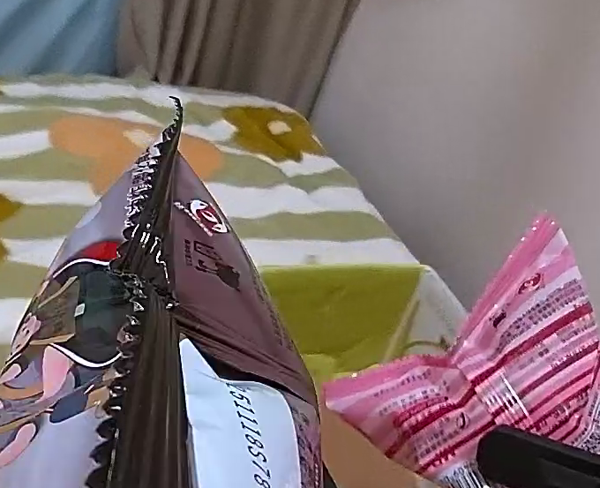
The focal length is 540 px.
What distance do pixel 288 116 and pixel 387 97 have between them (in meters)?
0.245

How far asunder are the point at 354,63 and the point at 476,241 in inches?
22.87

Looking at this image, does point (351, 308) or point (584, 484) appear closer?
point (584, 484)

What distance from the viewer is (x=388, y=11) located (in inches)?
48.72

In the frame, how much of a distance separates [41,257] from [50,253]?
0.016 metres

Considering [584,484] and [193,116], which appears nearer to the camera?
[584,484]

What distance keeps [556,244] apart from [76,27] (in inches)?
55.60

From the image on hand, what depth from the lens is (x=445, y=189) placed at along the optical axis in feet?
3.679

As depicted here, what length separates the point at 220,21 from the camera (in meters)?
1.328

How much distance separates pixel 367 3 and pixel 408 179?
0.473 meters

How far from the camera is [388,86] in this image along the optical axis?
49.46 inches

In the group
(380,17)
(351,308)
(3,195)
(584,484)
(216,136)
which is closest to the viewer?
(584,484)

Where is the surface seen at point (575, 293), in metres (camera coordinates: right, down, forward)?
(0.090, 0.012, 0.159)

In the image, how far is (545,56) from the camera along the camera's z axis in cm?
88.9

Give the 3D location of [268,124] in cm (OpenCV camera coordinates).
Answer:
(-6.4, -27.0, 122.1)

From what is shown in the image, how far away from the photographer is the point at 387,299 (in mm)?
411

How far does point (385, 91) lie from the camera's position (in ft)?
4.173

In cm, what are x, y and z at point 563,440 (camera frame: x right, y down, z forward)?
(8.2, 5.4, 14.3)

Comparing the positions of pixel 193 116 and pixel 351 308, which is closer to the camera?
pixel 351 308

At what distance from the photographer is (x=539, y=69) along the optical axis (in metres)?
0.905

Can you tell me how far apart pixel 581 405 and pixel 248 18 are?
1.423 metres

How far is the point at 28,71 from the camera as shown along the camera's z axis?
1.284 metres

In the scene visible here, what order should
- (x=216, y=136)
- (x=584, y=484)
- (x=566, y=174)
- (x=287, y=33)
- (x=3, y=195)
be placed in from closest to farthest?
(x=584, y=484) < (x=3, y=195) < (x=566, y=174) < (x=216, y=136) < (x=287, y=33)
